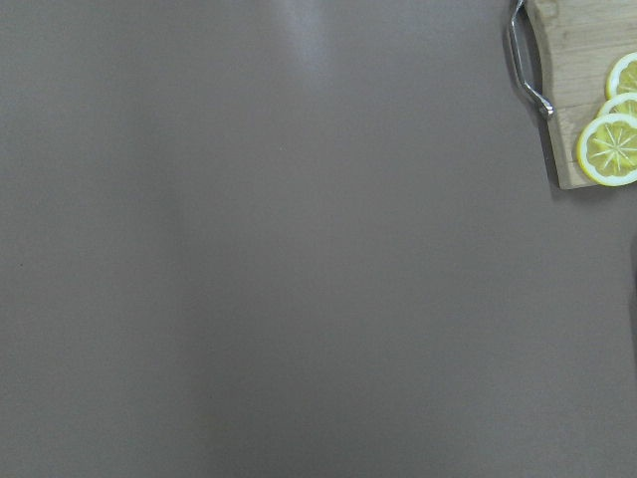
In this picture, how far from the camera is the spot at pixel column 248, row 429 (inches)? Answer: 14.5 inches
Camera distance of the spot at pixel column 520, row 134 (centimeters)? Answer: 38.7 centimeters
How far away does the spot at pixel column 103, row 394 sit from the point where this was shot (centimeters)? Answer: 36.7 centimeters
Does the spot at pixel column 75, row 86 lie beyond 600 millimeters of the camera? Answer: no
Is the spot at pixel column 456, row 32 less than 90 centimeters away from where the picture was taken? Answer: yes
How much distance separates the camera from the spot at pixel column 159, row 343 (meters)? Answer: 0.371 meters
